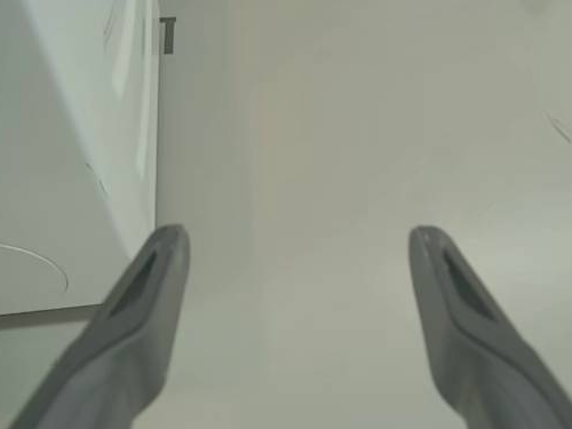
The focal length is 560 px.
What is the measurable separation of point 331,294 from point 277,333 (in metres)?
0.064

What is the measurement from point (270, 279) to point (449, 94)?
347mm

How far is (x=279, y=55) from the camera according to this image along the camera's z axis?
0.755 m

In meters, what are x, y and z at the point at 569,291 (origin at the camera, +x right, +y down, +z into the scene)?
(0.262, 0.071, 0.520)

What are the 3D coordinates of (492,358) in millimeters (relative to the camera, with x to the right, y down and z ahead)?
(30, 21, 80)

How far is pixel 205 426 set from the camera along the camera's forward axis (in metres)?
0.438

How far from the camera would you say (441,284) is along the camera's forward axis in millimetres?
97

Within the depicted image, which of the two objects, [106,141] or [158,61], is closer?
[106,141]

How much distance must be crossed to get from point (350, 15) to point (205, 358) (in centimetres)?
55.7

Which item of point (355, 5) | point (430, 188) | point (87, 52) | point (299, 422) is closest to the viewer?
point (87, 52)

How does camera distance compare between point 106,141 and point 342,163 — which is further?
point 342,163

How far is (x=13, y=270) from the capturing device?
0.409 m

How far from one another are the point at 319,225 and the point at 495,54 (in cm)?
38.1

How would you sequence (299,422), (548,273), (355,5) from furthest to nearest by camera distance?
(355,5) → (548,273) → (299,422)

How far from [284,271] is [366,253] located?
83mm

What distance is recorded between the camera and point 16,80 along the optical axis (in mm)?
282

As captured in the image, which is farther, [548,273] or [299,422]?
[548,273]

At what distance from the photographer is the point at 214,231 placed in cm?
56.4

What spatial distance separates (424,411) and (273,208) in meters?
0.247

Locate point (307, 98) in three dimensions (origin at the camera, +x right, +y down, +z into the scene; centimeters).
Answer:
(2.4, -14.2, 69.5)

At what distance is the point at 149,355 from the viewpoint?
0.085 m

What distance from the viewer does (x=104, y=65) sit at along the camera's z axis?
0.388 meters

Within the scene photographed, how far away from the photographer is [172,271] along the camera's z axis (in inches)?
3.93
